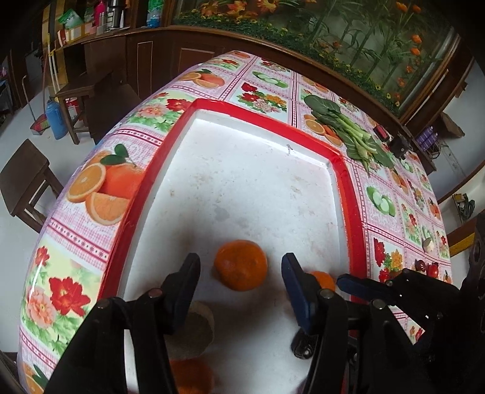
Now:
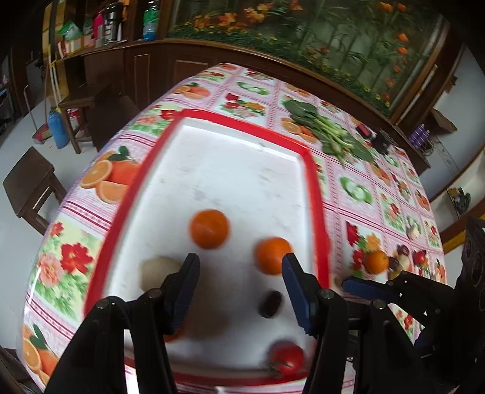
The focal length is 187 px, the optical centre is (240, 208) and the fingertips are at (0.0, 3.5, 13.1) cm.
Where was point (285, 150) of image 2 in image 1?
[313, 153]
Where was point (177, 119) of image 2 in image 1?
[188, 111]
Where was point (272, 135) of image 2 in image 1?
[299, 135]
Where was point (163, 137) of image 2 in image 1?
[173, 133]
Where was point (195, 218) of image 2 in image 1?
[218, 246]
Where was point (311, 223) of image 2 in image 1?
[346, 245]
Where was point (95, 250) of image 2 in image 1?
[91, 287]
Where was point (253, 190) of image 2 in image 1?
[284, 206]
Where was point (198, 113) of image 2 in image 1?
[213, 104]
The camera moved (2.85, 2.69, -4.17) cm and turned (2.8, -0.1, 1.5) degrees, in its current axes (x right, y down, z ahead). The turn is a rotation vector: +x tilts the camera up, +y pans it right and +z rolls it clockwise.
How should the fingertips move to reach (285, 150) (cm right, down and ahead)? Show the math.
Match in image 1: (313, 153)
Lens distortion: too large to triangulate
Estimated depth ≈ 27.2 cm
Right of the camera ≈ 7.0 cm
Down from the camera ≈ -9.1 cm
From the fingertips = (right, down, depth) - fingertips = (7.0, -9.1, 27.2) - (0.0, 3.5, 13.1) = (7.0, -12.6, 14.1) cm
Is that point where the fingertips would close? no
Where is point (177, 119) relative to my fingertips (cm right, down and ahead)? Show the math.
Match in image 1: (188, 111)
Lens distortion: too large to triangulate
Estimated depth ≈ 22.5 cm
Right of the camera ≈ -8.6 cm
Down from the camera ≈ -12.3 cm
From the fingertips = (right, down, depth) - fingertips = (-8.6, -12.3, 22.5) - (0.0, 3.5, 13.1) = (-8.6, -15.8, 9.4) cm
Is that point where the fingertips would close? no
